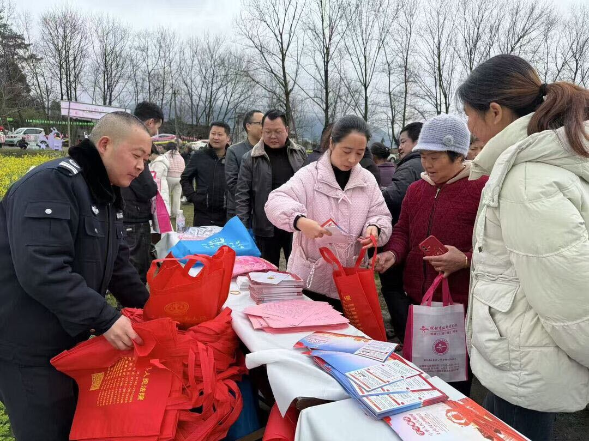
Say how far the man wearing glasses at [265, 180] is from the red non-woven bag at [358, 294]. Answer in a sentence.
A string stretched from the man wearing glasses at [265, 180] to the red non-woven bag at [358, 294] would measure 4.7ft.
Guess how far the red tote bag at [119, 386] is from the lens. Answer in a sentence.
Looking through the camera, the red tote bag at [119, 386] is about 4.9ft away.
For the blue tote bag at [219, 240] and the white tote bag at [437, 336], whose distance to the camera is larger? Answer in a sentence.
Between the blue tote bag at [219, 240] and the white tote bag at [437, 336], the greater distance from the camera belongs to the blue tote bag.
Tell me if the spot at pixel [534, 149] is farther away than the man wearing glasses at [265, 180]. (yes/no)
No
